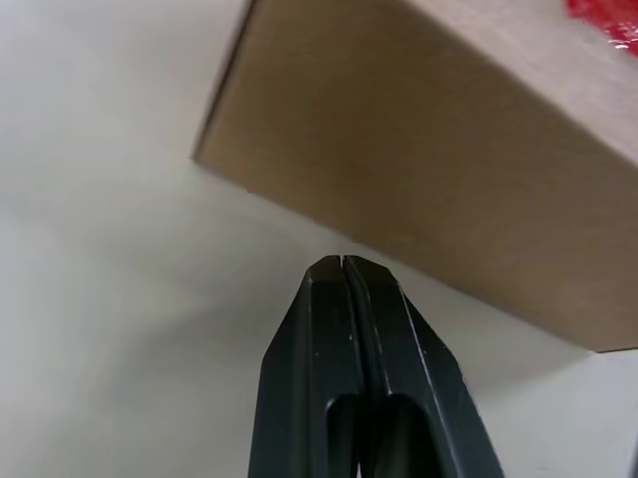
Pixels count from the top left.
Prompt: So how far away from us is the point at (x=334, y=319) in this picture, in inches?
Response: 2.6 inches

Prompt: How far is the point at (x=271, y=173) from me, looking through this camera, in inches?
Response: 3.3 inches

Prompt: how far apart the point at (x=209, y=126) and the point at (x=314, y=321)
(in inches)
Response: 1.7 inches

Prompt: which is nearer, the point at (x=496, y=324) or the point at (x=180, y=319)
Response: The point at (x=180, y=319)

